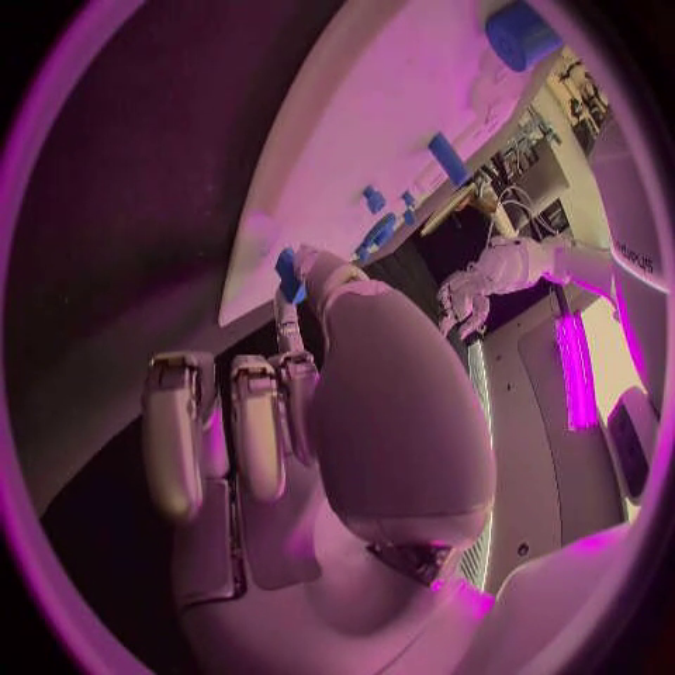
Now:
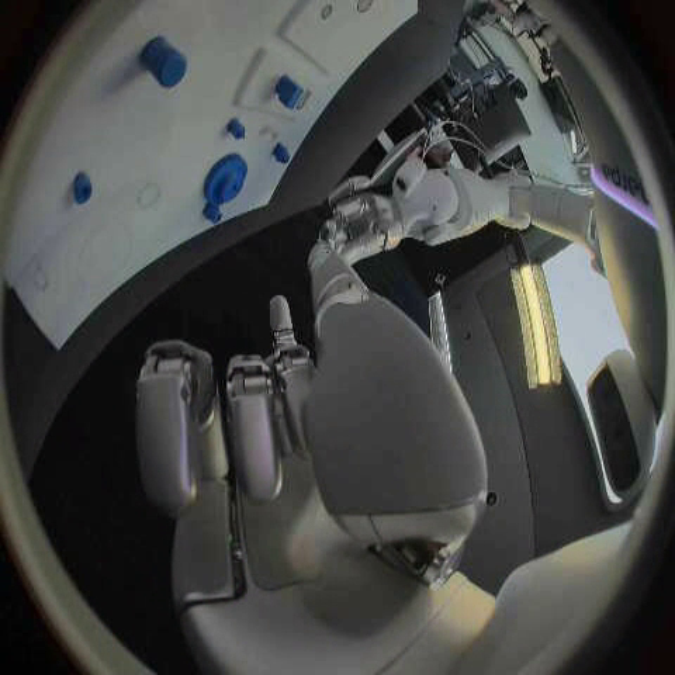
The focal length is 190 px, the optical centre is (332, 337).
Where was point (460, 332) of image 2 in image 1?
[500, 383]
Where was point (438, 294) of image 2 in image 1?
[477, 342]
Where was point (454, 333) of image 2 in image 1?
[495, 385]
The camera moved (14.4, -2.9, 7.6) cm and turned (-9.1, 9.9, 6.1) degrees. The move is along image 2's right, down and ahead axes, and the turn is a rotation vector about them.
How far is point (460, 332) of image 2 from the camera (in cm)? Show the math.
Same point in image 1: (500, 383)
Lens distortion: too large to triangulate
Depth by eye ≈ 195.7 cm
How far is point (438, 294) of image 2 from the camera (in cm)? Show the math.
Same point in image 1: (477, 342)
Lens distortion: too large to triangulate
Depth by eye ≈ 274.4 cm
